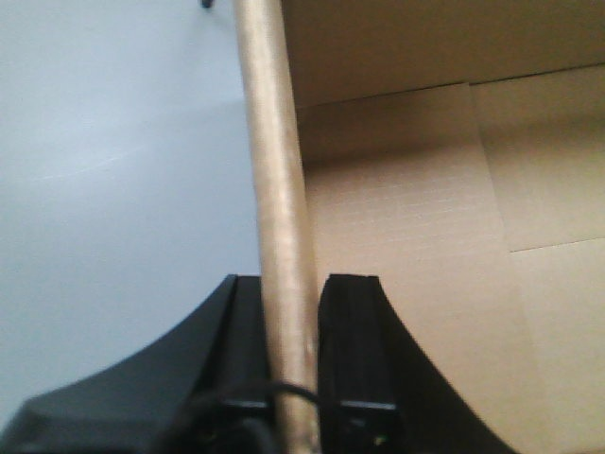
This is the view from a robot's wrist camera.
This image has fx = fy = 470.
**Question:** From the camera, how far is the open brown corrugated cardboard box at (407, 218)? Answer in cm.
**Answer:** 31.7

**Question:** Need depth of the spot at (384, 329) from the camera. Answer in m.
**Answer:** 0.091

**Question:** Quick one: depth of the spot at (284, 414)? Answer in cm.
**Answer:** 8.4

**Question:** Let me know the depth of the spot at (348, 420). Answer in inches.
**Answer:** 2.7

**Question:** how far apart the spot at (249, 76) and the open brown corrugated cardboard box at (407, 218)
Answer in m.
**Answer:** 0.226

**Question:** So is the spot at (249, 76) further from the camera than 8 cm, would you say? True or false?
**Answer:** True.

